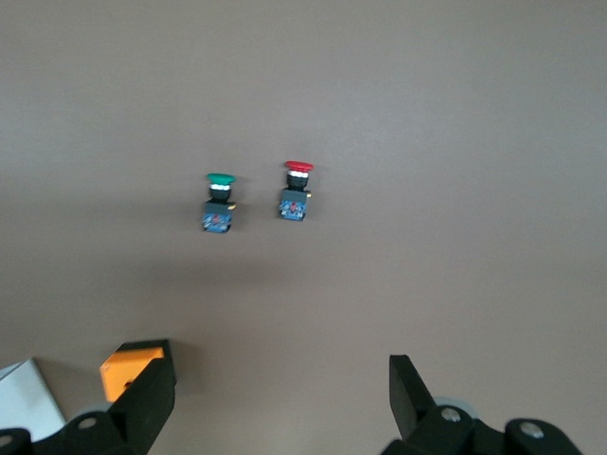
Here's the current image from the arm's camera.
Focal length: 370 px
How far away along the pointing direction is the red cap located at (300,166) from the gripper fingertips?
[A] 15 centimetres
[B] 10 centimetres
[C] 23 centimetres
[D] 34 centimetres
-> [D] 34 centimetres
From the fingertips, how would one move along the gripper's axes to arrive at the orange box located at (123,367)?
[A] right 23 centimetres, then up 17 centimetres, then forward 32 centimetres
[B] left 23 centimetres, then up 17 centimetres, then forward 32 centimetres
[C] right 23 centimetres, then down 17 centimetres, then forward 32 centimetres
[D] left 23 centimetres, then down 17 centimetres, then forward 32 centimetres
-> [D] left 23 centimetres, then down 17 centimetres, then forward 32 centimetres
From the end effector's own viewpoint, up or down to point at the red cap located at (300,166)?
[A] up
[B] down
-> [A] up
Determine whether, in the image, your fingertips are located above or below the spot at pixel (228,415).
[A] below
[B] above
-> [B] above
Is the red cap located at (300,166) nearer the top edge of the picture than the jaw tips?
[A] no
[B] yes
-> [B] yes
